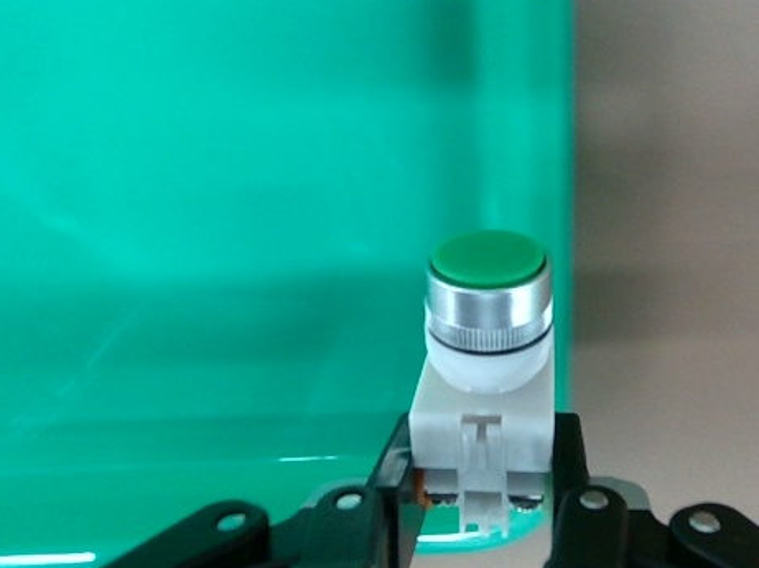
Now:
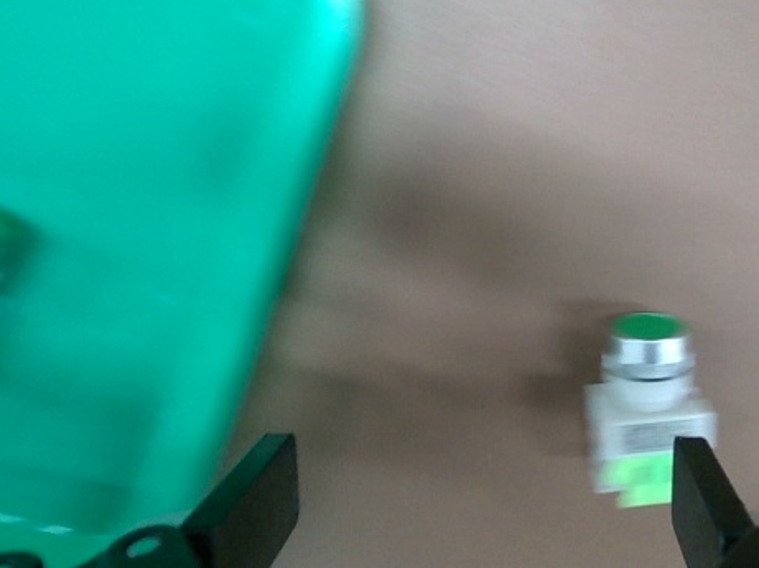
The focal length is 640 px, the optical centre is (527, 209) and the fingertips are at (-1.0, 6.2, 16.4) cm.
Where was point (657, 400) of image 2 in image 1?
out of view
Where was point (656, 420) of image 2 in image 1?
out of view
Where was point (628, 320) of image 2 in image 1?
out of view
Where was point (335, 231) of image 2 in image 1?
[584, 96]
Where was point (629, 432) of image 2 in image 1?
out of view
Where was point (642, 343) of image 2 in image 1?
out of view
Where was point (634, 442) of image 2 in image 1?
out of view
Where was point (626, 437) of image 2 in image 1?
out of view
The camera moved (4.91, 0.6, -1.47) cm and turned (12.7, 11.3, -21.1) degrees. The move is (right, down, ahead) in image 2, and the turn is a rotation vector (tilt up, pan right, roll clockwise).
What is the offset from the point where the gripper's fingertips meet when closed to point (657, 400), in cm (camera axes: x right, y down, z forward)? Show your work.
In image 1: out of view, so can't triangulate
Depth by eye ≈ 22.5 cm
Right of the camera = (x - centre x) * depth / focal length = (657 - 527) * 22.5 / 640 = 4.6 cm
Down from the camera = (y - centre y) * depth / focal length = (400 - 209) * 22.5 / 640 = 6.7 cm
From the fingertips = (right, down, depth) - fingertips = (4.6, 6.7, 22.5) - (-1.0, 6.2, 16.4) = (5.6, 0.5, 6.1) cm
If I closed now, would that point be between the fingertips? no
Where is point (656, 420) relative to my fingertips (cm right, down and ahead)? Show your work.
In image 1: out of view, so can't triangulate
Depth by eye ≈ 22.4 cm
Right of the camera = (x - centre x) * depth / focal length = (656 - 527) * 22.4 / 640 = 4.5 cm
Down from the camera = (y - centre y) * depth / focal length = (420 - 209) * 22.4 / 640 = 7.4 cm
From the fingertips = (right, down, depth) - fingertips = (4.5, 7.4, 22.4) - (-1.0, 6.2, 16.4) = (5.5, 1.2, 6.0) cm
If I closed now, would that point be between the fingertips? no
